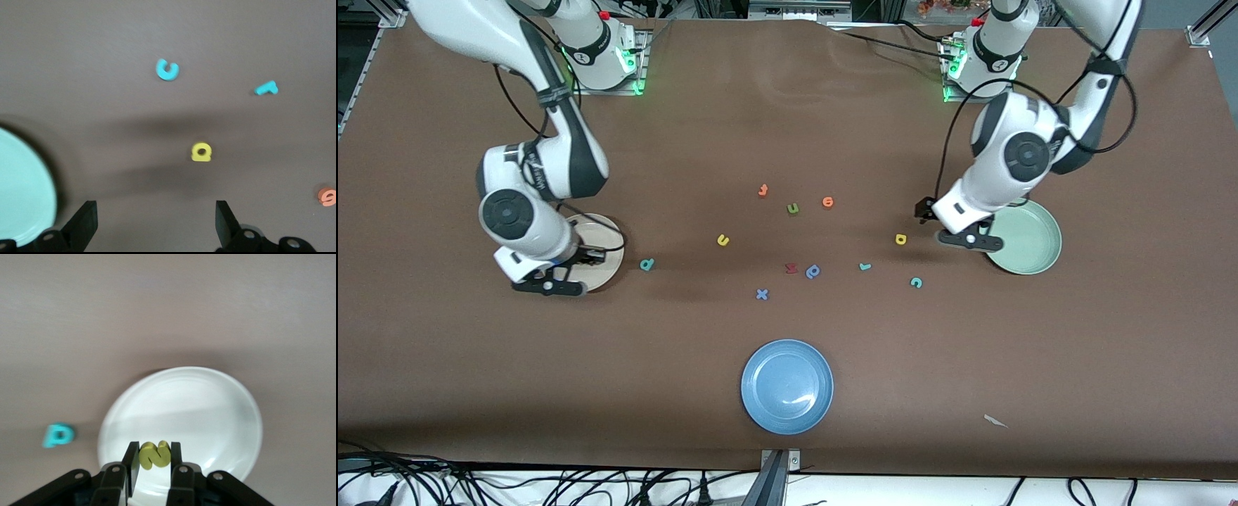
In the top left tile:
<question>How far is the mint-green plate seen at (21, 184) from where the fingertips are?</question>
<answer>20.4 cm</answer>
